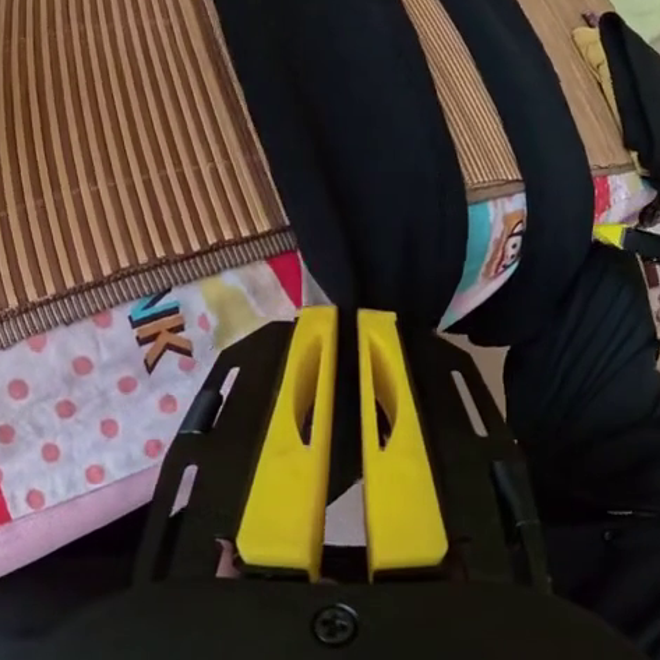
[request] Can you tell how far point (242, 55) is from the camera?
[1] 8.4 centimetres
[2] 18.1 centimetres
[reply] [2] 18.1 centimetres
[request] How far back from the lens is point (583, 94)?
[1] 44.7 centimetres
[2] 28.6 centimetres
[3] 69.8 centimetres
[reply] [1] 44.7 centimetres
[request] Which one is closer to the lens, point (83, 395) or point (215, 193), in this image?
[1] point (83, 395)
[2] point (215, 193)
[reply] [1] point (83, 395)
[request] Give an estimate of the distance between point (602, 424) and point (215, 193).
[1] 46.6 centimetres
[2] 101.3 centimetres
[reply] [1] 46.6 centimetres
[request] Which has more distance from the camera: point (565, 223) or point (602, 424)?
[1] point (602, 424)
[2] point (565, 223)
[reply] [1] point (602, 424)
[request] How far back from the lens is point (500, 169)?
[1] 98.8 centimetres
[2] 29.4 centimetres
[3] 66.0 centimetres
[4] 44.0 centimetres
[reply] [2] 29.4 centimetres
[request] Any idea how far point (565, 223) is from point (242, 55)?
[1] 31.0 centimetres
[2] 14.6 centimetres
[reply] [1] 31.0 centimetres
